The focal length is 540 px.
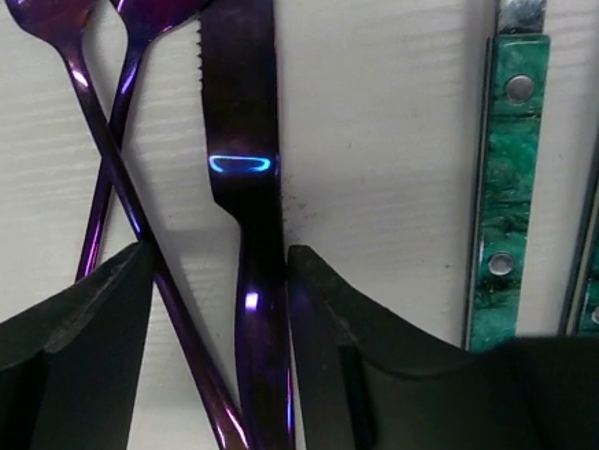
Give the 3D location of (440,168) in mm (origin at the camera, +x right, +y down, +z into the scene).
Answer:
(37, -15, 145)

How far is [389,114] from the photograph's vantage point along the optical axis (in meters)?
0.140

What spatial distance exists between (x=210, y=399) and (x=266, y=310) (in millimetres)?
40

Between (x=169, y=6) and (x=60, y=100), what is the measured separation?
3.9 centimetres

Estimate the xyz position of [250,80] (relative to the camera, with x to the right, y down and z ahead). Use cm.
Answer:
(-1.2, -3.6, 13.3)

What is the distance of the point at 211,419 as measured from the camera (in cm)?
17.2

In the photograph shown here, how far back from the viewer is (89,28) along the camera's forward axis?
0.127m

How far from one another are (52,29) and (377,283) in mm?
110

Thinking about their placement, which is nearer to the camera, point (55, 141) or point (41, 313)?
point (41, 313)

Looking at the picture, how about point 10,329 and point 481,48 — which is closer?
point 10,329

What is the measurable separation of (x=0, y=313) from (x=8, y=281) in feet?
0.039

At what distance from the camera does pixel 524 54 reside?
0.411 feet

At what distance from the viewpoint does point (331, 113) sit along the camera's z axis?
0.139 m

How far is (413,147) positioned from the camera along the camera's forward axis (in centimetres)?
14.3

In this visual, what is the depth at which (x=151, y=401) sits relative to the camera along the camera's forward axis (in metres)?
0.171

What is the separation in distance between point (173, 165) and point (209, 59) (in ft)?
0.099

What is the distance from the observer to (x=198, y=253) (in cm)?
15.2

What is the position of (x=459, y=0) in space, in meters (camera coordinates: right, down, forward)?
(0.038, -0.054, 0.130)

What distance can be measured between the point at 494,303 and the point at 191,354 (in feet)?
0.288

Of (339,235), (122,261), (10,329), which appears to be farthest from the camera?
(339,235)

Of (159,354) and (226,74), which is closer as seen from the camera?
(226,74)

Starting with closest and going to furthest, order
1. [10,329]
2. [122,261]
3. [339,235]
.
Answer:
[10,329] → [122,261] → [339,235]

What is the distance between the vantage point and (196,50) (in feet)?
0.430
